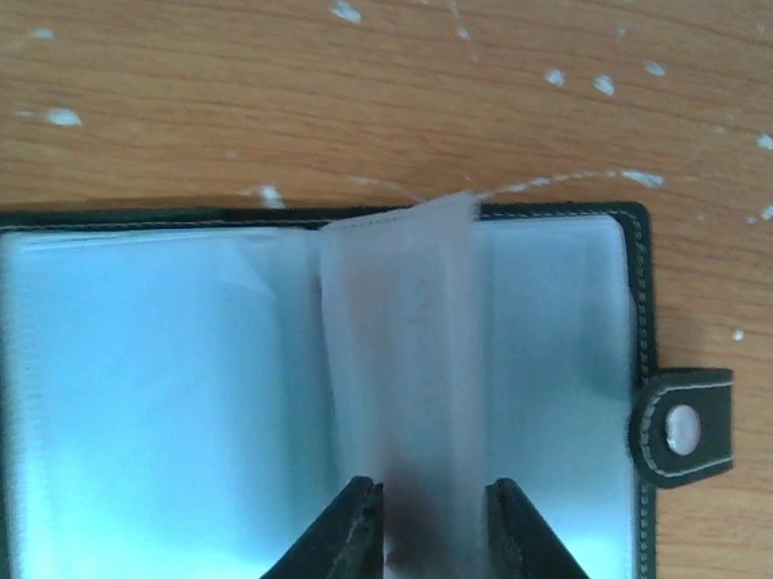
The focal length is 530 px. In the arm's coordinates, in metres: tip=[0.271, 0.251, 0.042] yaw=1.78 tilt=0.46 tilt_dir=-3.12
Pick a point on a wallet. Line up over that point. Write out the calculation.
Wallet: pixel (210, 364)
Going straight down, the gripper lands at: (438, 500)
Error right in the image ≈ -0.046 m
Error up in the image ≈ 0.023 m
Image right, in the arm's axes = (cos(yaw), sin(yaw)) = (cos(1.78), sin(1.78)) = (-0.208, 0.978)
Image up, in the arm's axes = (-sin(yaw), cos(yaw)) = (-0.978, -0.208)
Move = error right × image right + error up × image up = -0.046 × (-0.208, 0.978) + 0.023 × (-0.978, -0.208) = (-0.013, -0.050) m
New position = tip + move = (0.271, 0.251) + (-0.013, -0.050) = (0.258, 0.201) m
Distance to move = √((-0.013)² + (-0.050)²) = 0.052 m
Lined up before the move (within 0.02 m)? 0.052 ≥ 0.02, so no
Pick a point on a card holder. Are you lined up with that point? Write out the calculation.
Card holder: pixel (671, 430)
Going straight down, the gripper lands at: (438, 500)
Error right in the image ≈ 0.045 m
Error up in the image ≈ 0.011 m
Image right, in the arm's axes = (cos(yaw), sin(yaw)) = (cos(1.78), sin(1.78)) = (-0.208, 0.978)
Image up, in the arm's axes = (-sin(yaw), cos(yaw)) = (-0.978, -0.208)
Move = error right × image right + error up × image up = 0.045 × (-0.208, 0.978) + 0.011 × (-0.978, -0.208) = (-0.020, 0.042) m
New position = tip + move = (0.271, 0.251) + (-0.020, 0.042) = (0.251, 0.293) m
Distance to move = √((-0.020)² + 0.042²) = 0.047 m
Lined up (within 0.02 m)? 0.047 ≥ 0.02, so no
